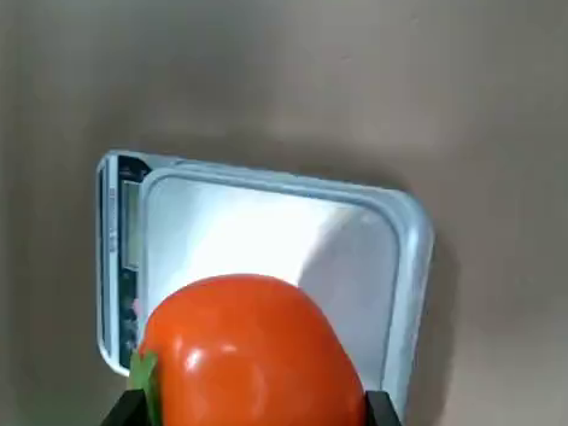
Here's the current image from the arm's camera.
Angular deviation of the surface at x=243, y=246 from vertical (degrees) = 87
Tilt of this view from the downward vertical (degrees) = 29
